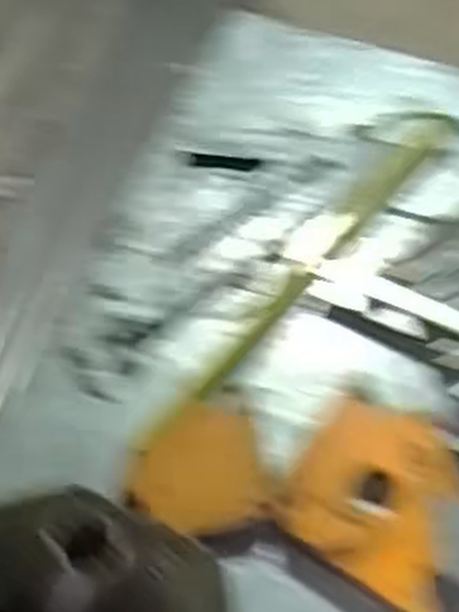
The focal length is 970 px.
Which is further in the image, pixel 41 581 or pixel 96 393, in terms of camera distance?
pixel 96 393

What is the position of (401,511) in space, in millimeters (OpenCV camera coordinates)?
(95, 113, 540)

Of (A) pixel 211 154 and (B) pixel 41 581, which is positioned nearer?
(B) pixel 41 581

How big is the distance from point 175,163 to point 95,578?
1.568 feet

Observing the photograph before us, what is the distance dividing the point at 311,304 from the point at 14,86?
1416mm

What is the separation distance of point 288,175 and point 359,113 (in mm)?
89

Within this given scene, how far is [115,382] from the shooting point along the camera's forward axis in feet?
1.970

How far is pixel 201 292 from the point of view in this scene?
2.069ft

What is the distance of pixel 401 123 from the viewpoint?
717 millimetres

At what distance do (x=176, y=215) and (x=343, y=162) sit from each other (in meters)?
0.127

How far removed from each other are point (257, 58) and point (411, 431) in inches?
13.14

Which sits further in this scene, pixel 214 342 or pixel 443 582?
pixel 214 342

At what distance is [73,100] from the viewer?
1786 millimetres

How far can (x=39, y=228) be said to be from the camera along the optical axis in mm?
1650

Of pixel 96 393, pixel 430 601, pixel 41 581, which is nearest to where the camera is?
pixel 41 581

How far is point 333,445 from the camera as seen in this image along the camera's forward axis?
56.3 centimetres

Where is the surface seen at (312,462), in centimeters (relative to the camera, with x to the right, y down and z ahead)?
(4.8, 8.9, 55.9)

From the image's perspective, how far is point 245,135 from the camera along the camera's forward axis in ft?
2.300

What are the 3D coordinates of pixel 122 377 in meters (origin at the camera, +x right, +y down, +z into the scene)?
(-0.066, 0.043, 0.603)

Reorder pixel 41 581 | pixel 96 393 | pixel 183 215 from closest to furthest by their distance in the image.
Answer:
1. pixel 41 581
2. pixel 96 393
3. pixel 183 215

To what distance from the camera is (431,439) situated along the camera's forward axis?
22.07 inches

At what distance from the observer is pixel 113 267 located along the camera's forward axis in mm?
648

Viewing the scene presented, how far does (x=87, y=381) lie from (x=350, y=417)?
0.531 feet
